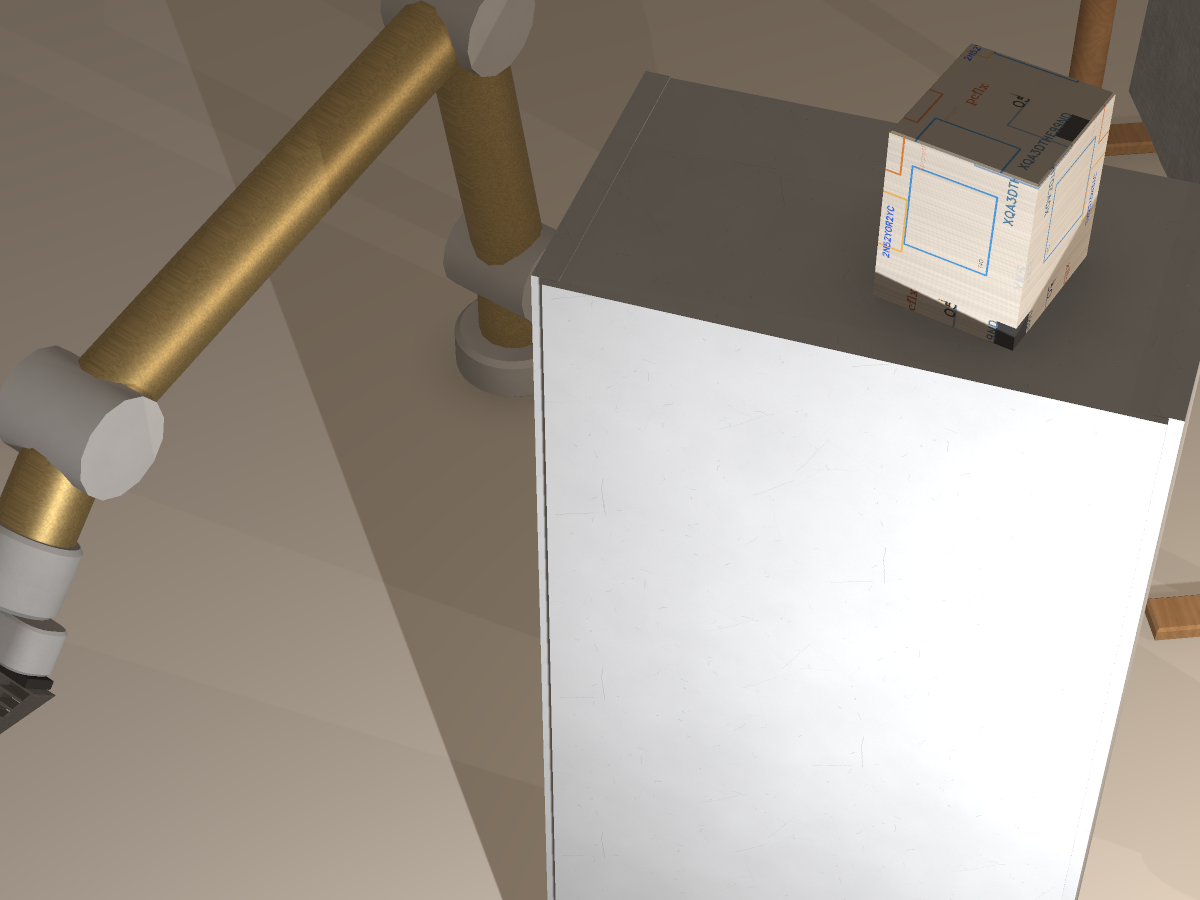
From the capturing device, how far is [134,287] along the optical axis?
6.182 ft

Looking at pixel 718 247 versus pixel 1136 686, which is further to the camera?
pixel 1136 686

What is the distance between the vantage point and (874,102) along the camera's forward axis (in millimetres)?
2054

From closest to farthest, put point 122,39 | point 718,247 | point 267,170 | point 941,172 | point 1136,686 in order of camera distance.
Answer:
point 941,172, point 718,247, point 267,170, point 1136,686, point 122,39

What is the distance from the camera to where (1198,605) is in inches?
64.27

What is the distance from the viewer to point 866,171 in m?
1.066

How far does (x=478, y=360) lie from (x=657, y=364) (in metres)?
0.765

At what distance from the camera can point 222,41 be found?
2.118 m

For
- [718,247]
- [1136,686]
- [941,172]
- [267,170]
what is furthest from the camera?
[1136,686]

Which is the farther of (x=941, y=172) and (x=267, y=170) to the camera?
(x=267, y=170)

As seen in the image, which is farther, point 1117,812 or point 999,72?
point 1117,812

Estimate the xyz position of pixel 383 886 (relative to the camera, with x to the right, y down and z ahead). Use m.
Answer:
(-0.131, 0.265, 1.485)

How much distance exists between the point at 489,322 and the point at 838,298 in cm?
78.9

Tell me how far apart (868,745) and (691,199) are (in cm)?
27.5

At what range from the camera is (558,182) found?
6.487 feet

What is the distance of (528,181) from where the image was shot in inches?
66.12

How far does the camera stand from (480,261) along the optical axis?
173.1 cm

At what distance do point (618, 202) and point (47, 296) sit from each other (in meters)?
0.932

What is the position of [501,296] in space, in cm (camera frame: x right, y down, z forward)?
(-7.0, -10.9, 173.3)

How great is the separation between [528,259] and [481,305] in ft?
0.239

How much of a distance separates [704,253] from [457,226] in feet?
2.408

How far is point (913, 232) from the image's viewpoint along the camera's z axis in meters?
0.972

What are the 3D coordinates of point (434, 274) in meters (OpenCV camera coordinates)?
(-0.128, -0.136, 1.895)
